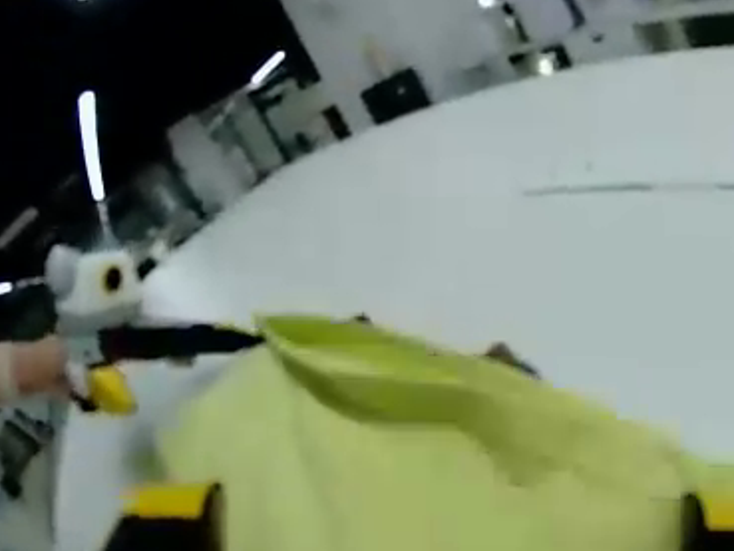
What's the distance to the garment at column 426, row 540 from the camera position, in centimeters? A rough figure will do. ~13 cm
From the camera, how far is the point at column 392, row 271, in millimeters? ~349 mm
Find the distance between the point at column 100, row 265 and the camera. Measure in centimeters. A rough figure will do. ~31 cm
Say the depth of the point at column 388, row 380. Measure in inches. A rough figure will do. ~8 in
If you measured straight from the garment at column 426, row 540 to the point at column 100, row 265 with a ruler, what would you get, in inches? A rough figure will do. ~13 in
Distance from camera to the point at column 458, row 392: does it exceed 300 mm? no
